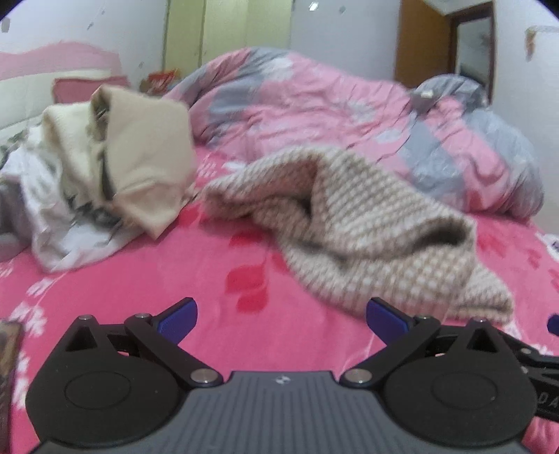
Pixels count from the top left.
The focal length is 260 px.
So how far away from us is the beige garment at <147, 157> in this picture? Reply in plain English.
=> Roughly 33.3 centimeters.
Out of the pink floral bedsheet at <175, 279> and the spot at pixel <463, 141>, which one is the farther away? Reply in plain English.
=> The spot at pixel <463, 141>, it's more distant.
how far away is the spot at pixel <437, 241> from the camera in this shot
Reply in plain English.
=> The depth is 22.9 centimeters.
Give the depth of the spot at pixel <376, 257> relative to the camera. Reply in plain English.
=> It's about 25.4 centimeters away.
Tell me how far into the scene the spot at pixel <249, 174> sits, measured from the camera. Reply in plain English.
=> Roughly 33.4 centimeters from the viewpoint.
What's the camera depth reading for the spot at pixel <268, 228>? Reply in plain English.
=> Maybe 40.2 centimeters.
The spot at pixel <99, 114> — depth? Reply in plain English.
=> Estimated at 28.7 centimeters.
